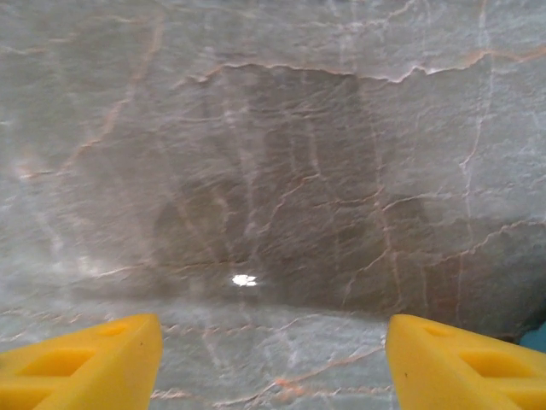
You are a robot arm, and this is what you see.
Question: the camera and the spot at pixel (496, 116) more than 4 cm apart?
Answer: Yes.

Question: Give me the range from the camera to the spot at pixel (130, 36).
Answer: Roughly 8.5 cm.

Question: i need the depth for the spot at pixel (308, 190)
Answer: Roughly 9.2 cm.

